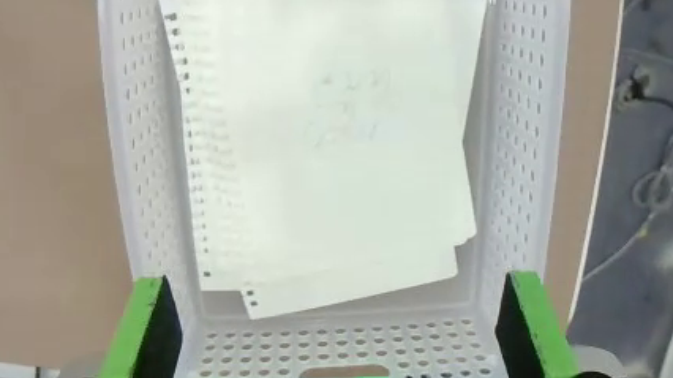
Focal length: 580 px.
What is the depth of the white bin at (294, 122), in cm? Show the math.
True size ≈ 21.2 cm
Endpoints: (109, 122), (560, 122)
Apparent size = 560 − 109 = 451 px
Distance = focal length × true size ÷ apparent size = 580 × 21.2 ÷ 451 = 27.3 cm
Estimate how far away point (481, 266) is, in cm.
36.8
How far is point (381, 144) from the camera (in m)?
0.34
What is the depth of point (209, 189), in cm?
32.9
